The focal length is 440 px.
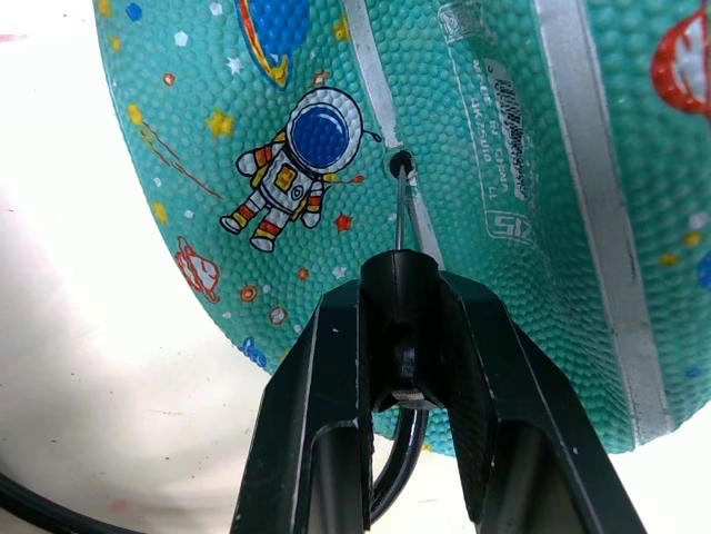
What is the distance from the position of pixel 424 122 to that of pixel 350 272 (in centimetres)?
4.3

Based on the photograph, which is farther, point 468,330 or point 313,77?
point 313,77

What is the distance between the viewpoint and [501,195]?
0.341 feet

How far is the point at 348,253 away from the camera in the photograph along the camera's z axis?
119 millimetres

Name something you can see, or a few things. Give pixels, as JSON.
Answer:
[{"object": "needle", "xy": [400, 210]}]

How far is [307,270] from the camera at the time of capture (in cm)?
11.5

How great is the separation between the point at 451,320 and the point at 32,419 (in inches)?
5.78

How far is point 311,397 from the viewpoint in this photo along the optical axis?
2.46 inches

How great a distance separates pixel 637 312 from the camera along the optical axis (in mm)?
76

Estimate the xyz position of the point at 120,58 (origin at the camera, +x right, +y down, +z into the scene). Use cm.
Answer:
(-4.5, -3.9, 8.3)

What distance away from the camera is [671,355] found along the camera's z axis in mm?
78

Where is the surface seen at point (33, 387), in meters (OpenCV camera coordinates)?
(-0.107, 0.042, 0.143)

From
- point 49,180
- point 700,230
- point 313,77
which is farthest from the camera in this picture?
point 49,180

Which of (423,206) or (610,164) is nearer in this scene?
(610,164)

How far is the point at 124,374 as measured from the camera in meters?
0.152

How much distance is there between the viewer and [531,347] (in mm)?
72

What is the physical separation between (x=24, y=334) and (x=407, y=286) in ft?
0.436

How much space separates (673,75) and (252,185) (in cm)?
8.0
